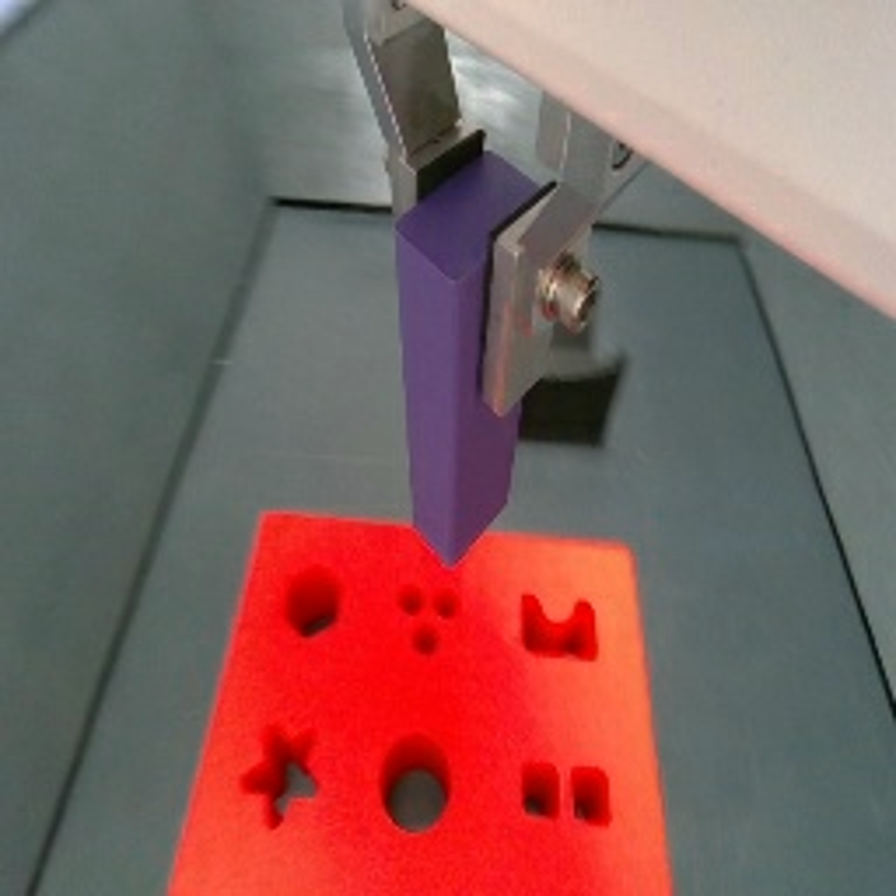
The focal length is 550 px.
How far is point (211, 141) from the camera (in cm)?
52.6
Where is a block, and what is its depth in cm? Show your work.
Position in the image: (390, 719)
Edge pixels: (218, 705), (649, 705)
Size in pixels = 649 - 218 = 431 px
Real size ≈ 22.8 cm
Depth = focal length × real size / size in pixels = 550 × 22.8 / 431 = 29.1 cm
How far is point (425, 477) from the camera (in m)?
0.178
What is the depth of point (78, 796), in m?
0.308
